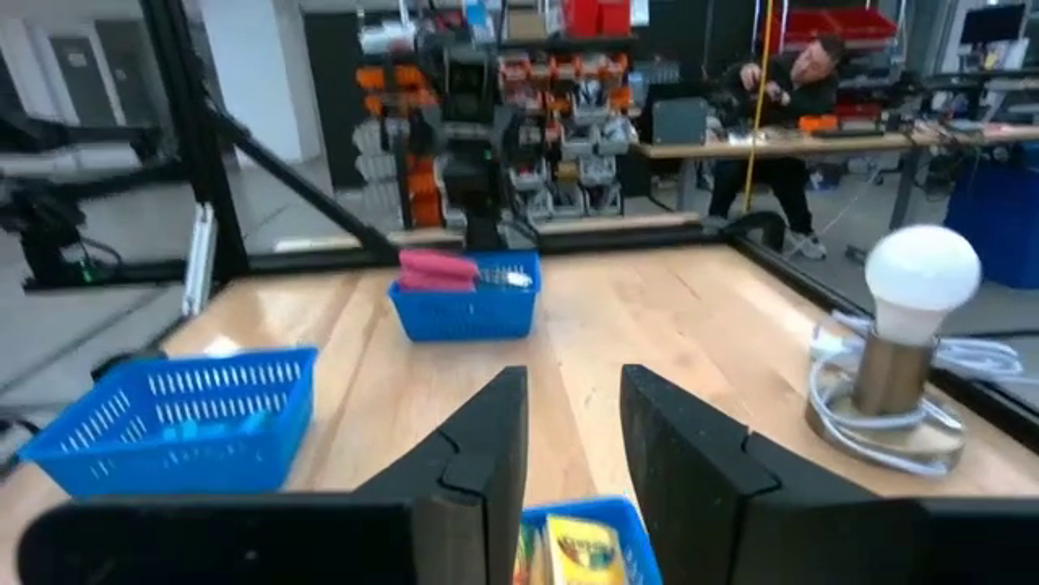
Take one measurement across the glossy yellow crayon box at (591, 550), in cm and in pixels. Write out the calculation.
Actual size ≈ 3.3 cm
Endpoints: (547, 550), (619, 550)
Apparent size = 619 - 547 = 72 px
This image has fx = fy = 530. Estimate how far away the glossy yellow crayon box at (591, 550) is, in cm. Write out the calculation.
Depth = focal length · actual size / apparent size = 530 · 3.3 / 72 = 24.3 cm
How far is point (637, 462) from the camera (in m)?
0.094
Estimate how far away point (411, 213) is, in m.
2.804
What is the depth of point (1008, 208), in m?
2.515
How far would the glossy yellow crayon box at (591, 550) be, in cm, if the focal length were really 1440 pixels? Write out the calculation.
Depth = focal length · actual size / apparent size = 1440 · 3.3 / 72 = 66.0 cm
